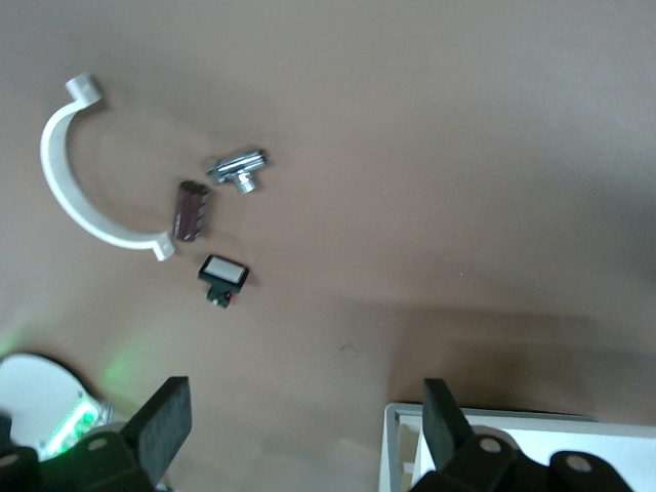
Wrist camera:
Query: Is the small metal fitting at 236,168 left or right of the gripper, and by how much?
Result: left: 8.3 cm
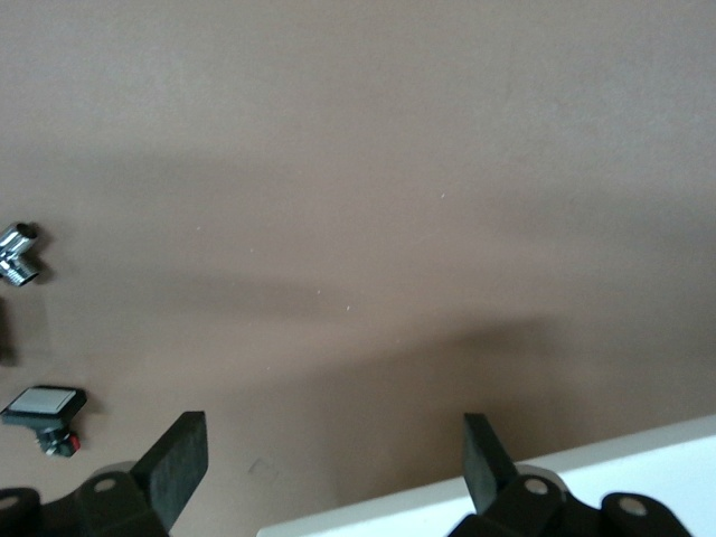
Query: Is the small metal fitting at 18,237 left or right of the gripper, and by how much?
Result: left: 24.0 cm
